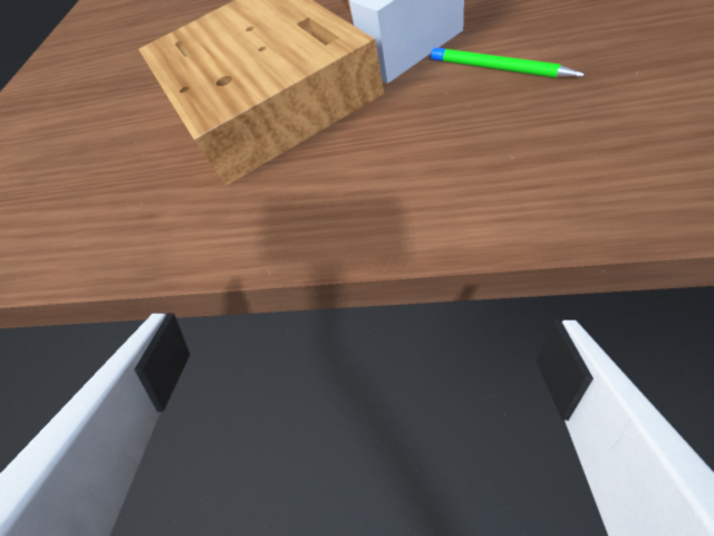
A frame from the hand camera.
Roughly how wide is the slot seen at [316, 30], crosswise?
Roughly 1.0 cm
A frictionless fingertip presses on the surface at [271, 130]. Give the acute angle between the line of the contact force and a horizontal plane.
Roughly 0 degrees
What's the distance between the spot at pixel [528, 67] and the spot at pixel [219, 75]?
Roughly 18.8 cm
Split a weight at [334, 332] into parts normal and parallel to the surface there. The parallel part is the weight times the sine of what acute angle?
Roughly 0 degrees
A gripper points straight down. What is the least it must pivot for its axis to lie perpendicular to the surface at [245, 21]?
Roughly 1 degree
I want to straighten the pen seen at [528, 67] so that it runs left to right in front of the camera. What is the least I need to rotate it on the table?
Roughly 33 degrees
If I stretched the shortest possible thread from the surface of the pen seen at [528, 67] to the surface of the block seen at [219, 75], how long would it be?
Roughly 4.2 cm
